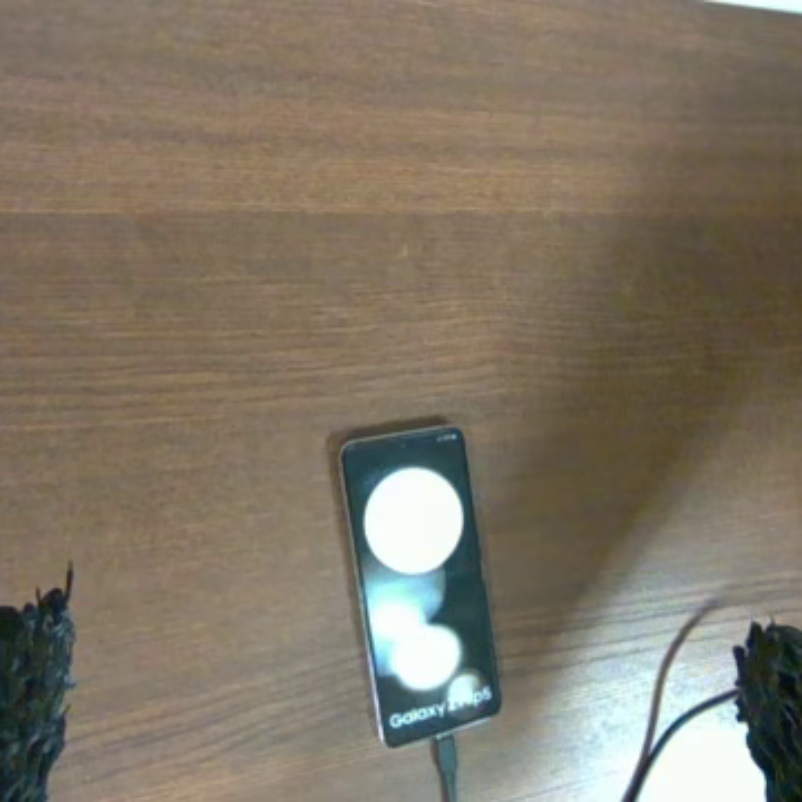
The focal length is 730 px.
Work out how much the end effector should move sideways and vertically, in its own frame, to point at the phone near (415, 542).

left 0.2 cm, then down 16.8 cm

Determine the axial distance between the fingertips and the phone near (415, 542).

24.8 cm

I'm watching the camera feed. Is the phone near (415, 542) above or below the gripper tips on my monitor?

above

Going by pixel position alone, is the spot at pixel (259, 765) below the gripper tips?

yes

